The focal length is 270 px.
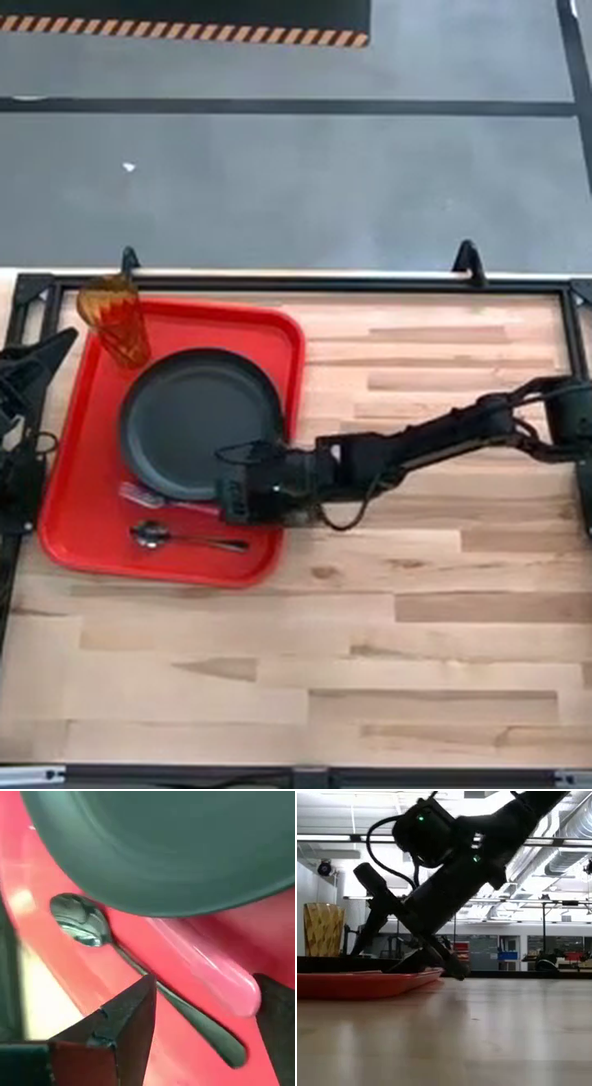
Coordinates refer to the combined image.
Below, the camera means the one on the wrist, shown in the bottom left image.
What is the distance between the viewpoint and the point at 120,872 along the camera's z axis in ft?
0.41

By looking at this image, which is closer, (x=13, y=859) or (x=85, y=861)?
(x=85, y=861)

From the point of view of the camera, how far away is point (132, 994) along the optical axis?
0.279 ft

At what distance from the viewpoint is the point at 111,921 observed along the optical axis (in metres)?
0.19

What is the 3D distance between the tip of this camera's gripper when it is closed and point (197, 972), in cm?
0.8

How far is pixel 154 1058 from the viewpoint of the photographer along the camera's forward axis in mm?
173

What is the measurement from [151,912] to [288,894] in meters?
0.05

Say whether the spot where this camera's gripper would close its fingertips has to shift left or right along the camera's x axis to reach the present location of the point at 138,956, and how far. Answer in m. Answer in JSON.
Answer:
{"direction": "left", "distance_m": 0.029}

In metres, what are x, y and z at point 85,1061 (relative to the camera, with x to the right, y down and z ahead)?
(-0.010, 0.021, 0.046)

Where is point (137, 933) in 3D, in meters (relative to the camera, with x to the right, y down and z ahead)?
(-0.006, -0.003, 0.169)

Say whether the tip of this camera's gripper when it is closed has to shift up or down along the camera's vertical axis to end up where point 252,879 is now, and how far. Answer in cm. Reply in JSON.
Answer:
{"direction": "up", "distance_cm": 3.5}

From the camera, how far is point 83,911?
19.1 cm

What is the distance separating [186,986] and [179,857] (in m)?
0.07

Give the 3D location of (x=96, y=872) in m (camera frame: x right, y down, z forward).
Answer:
(-0.024, -0.032, 0.133)

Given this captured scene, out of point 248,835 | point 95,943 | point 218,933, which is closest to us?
point 248,835

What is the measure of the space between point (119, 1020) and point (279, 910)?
0.234ft

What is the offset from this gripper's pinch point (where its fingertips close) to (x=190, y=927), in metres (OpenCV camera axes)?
(-0.005, -0.024, 0.011)

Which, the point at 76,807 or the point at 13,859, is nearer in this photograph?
the point at 76,807

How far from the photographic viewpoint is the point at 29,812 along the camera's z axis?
0.527 feet

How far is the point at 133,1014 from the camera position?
7.1cm

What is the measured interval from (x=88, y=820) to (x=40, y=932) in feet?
0.51

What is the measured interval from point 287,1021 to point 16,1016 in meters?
0.45

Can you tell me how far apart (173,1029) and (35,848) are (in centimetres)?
21.0

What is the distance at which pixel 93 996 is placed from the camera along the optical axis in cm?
21.2

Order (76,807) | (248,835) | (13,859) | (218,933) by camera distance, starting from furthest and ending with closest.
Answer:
(13,859), (76,807), (218,933), (248,835)

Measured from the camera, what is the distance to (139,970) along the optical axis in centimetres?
17.0

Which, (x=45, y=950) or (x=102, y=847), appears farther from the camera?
(x=45, y=950)
